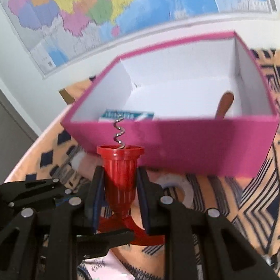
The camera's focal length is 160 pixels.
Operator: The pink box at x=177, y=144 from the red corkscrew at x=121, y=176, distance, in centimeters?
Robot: Roughly 7.9 cm
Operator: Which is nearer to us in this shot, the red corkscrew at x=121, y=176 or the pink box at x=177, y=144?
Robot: The red corkscrew
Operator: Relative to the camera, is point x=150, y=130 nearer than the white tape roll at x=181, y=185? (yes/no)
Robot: Yes
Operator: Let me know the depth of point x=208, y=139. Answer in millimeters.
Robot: Roughly 140 mm
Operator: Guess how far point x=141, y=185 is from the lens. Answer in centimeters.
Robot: Roughly 9.7 cm
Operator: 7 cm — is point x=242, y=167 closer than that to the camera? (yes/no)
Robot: No
